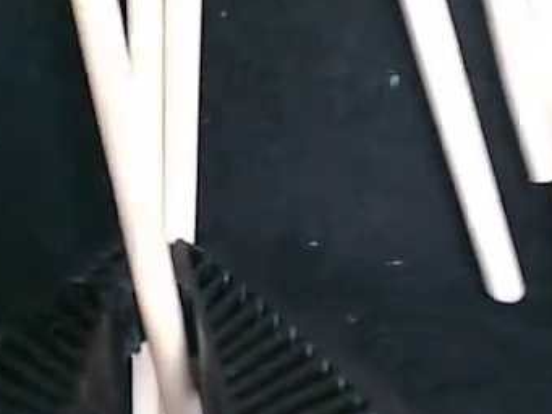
Prompt: What's the depth to point (433, 204), in centimeters?
Response: 13.6

Prompt: How much distance separates the camera from point (94, 380), in centimeters?
Response: 10.1

Prompt: How far is point (518, 15) from where the picture was taken, in centimeters?
Response: 12.1

Prompt: Quick one: depth of point (91, 149), in centimeters?
Response: 12.5

Prompt: What's the camera depth reading for point (326, 379), in centimeters?
Response: 10.0

Prompt: From this vantage point, how far off is point (106, 139), in centimeters?
Response: 12.0

Prompt: depth of point (102, 78)
In centimeters, please.
Response: 11.4

